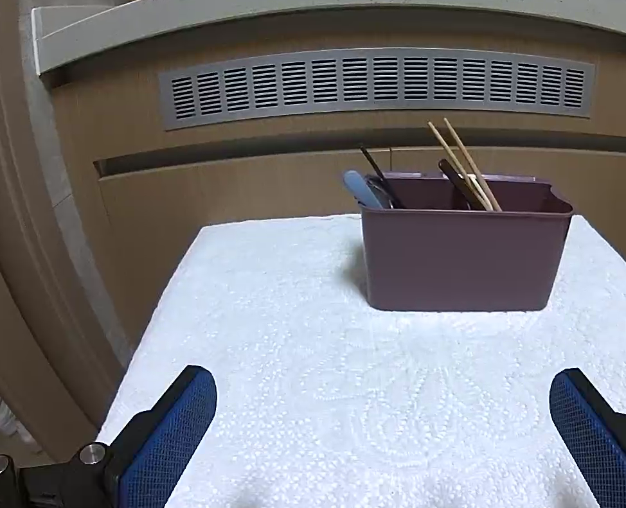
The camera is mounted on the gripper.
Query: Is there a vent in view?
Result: Yes, a long slotted metal vent runs across the wooden panel at the back.
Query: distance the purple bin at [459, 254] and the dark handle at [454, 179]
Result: Somewhere around 8.1 cm.
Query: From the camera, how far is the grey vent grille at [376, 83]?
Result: Its depth is about 45.4 cm.
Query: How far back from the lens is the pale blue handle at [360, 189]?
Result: 32.0 cm.
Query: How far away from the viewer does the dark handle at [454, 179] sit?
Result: 35.5 cm from the camera.
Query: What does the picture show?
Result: A purple bin holding chopsticks and other utensils stands on a white textured cloth in front of a wooden panel with a vent, with two blue-padded gripper fingers at the lower edges.
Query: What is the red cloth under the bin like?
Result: The cloth is white rather than red, and it has a raised, textured pattern.
